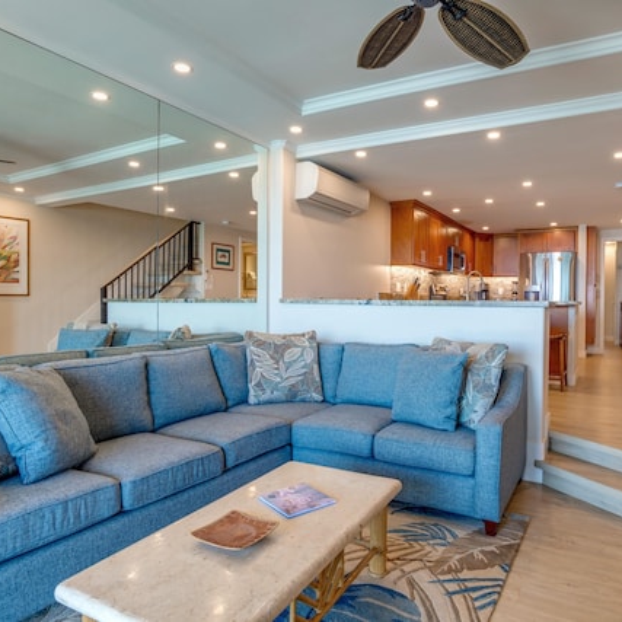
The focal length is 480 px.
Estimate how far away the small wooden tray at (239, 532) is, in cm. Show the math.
Edge pixels: (191, 534), (277, 523)
Physical size ~ 28.1 cm
Size in pixels = sqrt((277 - 191)**2 + (534 - 523)**2) = 87 px
Distance from the camera = focal length * physical size / size in pixels = 480 * 28.1 / 87 = 155.0 cm
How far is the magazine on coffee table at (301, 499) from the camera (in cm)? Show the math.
Edge pixels: (259, 498), (335, 501)
Physical size ~ 29.3 cm
Size in pixels = sqrt((335 - 259)**2 + (501 - 498)**2) = 76 px
Distance from the camera = focal length * physical size / size in pixels = 480 * 29.3 / 76 = 185.1 cm
